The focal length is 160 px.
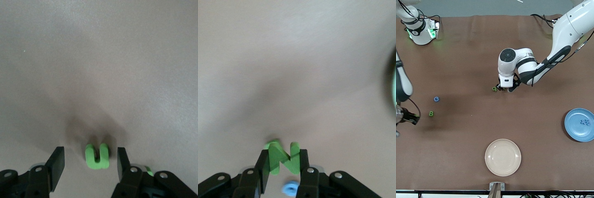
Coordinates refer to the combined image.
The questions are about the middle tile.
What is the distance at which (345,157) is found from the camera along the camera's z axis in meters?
0.299

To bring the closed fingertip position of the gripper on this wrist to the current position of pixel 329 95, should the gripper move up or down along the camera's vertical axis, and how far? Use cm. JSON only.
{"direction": "up", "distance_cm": 6.5}

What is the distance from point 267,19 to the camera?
223mm

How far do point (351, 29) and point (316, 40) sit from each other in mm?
52

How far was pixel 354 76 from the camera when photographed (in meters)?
0.254

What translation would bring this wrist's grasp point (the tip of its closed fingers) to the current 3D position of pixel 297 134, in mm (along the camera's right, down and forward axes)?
(15, 2, 117)

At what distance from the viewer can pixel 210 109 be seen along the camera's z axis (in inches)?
10.19

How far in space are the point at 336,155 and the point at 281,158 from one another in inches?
7.13

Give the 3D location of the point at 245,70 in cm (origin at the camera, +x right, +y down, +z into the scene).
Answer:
(-7.9, -4.4, 24.3)

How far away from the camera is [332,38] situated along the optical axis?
0.235 meters

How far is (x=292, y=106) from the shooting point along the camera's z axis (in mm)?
264

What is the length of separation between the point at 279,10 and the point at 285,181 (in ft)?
0.976

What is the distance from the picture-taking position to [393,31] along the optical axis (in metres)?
0.237

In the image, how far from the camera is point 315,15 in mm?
225

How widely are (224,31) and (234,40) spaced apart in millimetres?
18

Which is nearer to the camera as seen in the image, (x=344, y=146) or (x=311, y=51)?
(x=311, y=51)

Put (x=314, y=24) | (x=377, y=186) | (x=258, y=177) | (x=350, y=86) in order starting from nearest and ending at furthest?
(x=258, y=177) < (x=314, y=24) < (x=350, y=86) < (x=377, y=186)

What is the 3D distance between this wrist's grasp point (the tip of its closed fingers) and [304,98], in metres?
0.118

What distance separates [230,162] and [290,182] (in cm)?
12.0

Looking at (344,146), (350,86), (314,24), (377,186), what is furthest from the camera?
(377,186)

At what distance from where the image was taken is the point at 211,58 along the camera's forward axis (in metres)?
0.235

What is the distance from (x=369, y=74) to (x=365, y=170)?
18.7 centimetres

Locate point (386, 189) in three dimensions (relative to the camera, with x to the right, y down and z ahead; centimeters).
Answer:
(18.5, 18.8, 32.8)

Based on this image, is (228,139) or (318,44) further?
(228,139)

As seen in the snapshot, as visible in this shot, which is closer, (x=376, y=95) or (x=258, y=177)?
(x=258, y=177)

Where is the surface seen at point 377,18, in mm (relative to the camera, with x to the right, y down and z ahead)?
(116, -117, 230)

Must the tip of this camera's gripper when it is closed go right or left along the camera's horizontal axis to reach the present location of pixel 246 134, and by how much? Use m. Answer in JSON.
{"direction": "left", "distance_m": 0.075}
